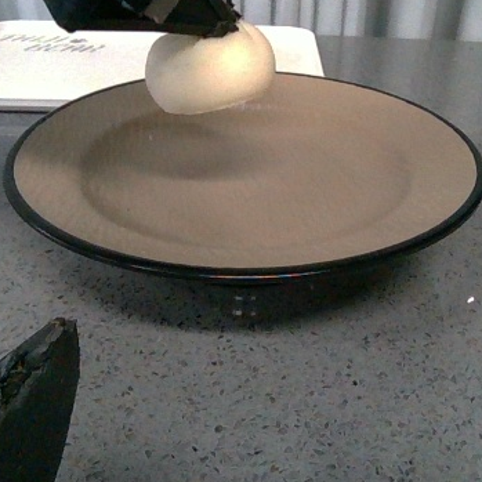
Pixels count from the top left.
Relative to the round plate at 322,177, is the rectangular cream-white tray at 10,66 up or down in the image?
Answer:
up
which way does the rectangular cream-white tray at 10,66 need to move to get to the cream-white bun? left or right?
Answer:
right
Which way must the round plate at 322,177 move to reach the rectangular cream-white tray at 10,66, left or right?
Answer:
left
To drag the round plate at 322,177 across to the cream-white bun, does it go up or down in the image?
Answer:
up
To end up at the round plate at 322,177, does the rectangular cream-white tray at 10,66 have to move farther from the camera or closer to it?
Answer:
closer
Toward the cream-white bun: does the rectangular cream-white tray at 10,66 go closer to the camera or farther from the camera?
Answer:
closer
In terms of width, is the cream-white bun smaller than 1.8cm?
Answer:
no
